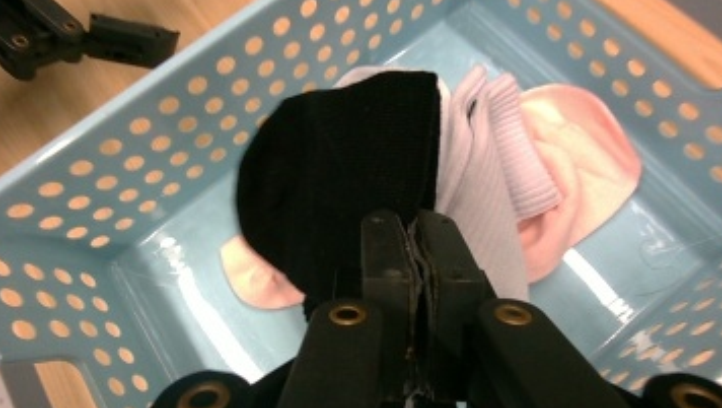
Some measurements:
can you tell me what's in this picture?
a black gripper is reaching into a blue plastic basket with black, pale pink and peach fabric items in it.
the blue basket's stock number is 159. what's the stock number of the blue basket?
the blue basket's stock number is 159.
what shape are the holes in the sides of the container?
the holes are round.
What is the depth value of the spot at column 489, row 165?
176 millimetres
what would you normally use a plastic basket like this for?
holding or carrying laundry
